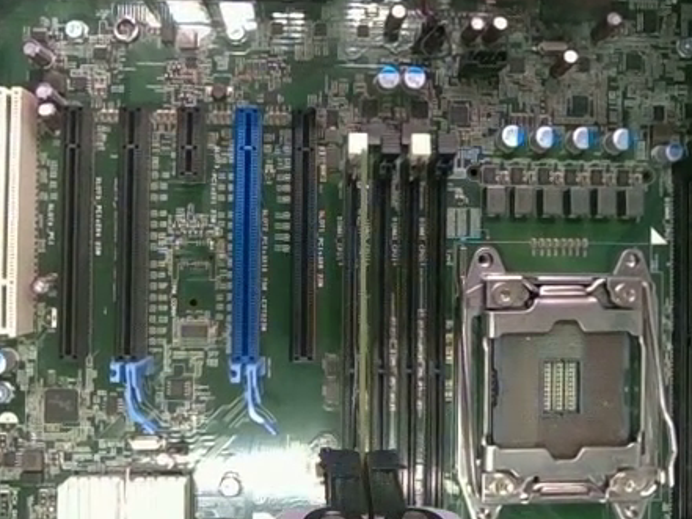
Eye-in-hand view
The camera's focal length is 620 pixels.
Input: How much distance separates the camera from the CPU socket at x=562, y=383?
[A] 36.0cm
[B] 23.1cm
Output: [B]
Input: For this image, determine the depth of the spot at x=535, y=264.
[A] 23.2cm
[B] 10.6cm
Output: [A]
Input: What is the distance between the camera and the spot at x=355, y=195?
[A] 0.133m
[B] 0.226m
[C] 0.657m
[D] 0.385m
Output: [B]
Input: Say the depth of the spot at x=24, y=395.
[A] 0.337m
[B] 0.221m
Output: [B]
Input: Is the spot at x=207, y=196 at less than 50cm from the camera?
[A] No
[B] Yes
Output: [B]
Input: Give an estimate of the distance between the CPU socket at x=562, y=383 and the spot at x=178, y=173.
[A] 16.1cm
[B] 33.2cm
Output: [A]
